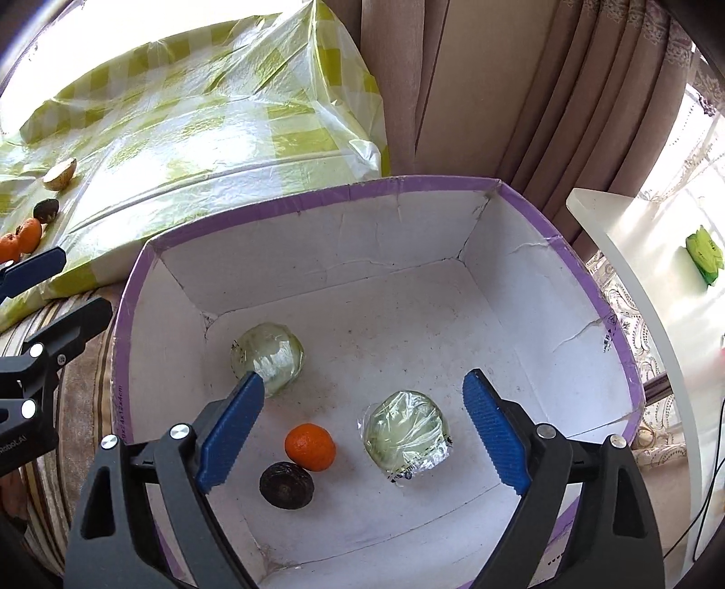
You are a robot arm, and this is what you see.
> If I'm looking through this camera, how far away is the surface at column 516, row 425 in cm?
7 cm
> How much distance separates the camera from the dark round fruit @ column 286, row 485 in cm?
16 cm
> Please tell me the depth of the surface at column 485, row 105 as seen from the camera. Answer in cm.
50 cm
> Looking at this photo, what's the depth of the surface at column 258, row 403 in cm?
11 cm
